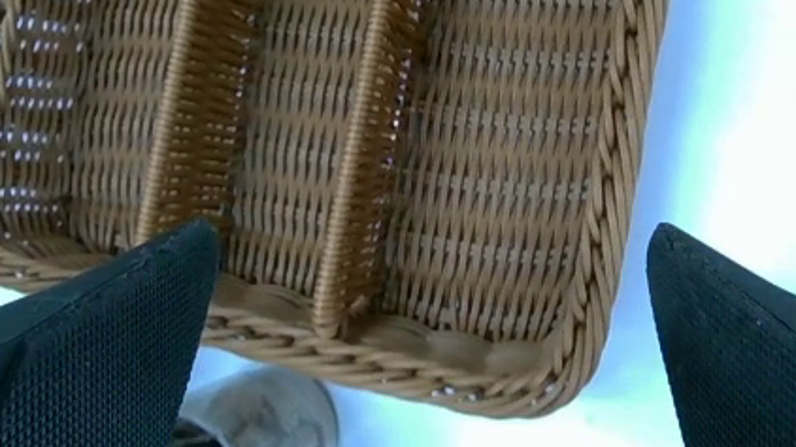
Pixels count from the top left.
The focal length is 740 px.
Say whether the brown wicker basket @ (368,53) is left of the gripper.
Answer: Yes.
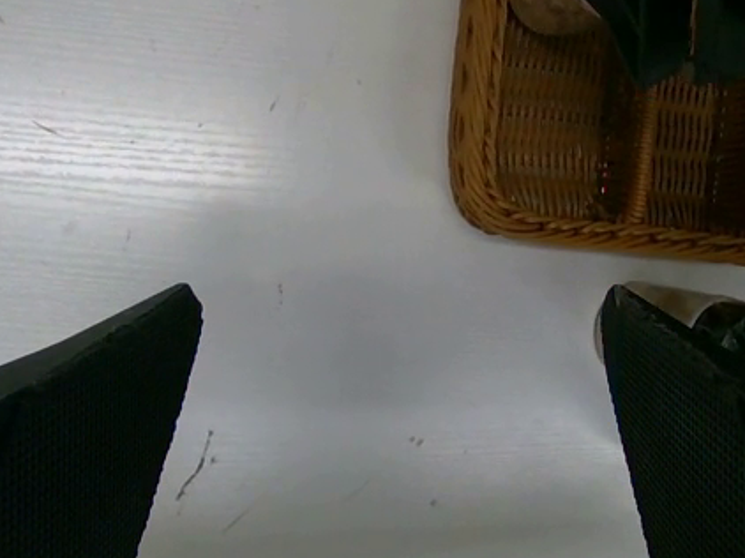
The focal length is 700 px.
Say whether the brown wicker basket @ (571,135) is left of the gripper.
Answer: No.
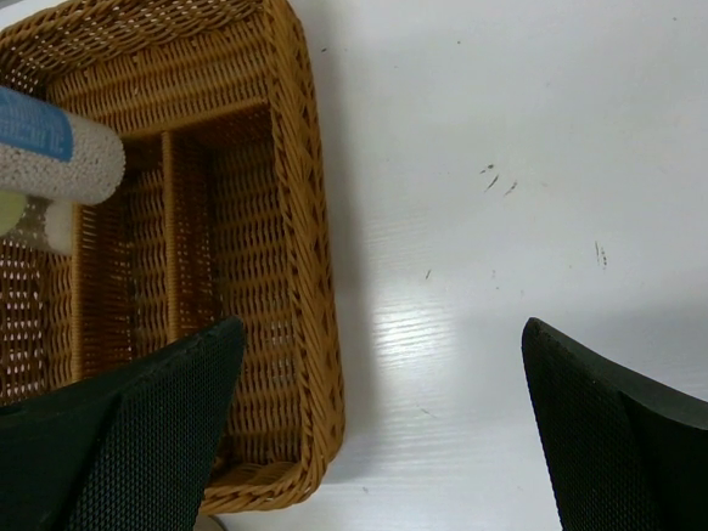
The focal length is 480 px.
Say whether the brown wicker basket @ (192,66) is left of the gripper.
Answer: Yes.
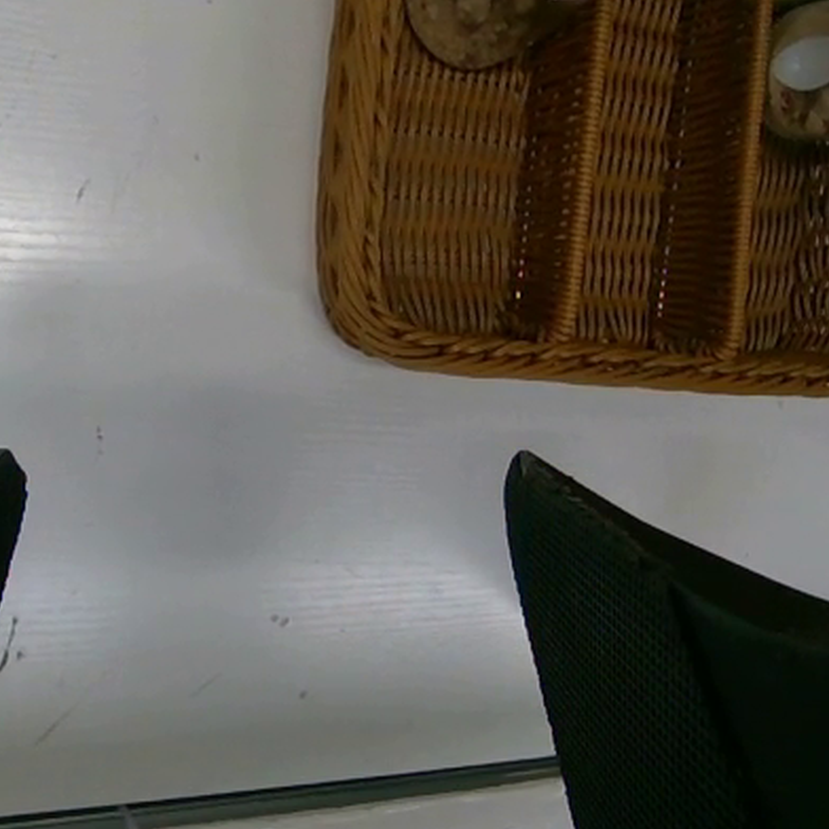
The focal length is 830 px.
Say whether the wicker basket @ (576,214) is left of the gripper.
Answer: No.
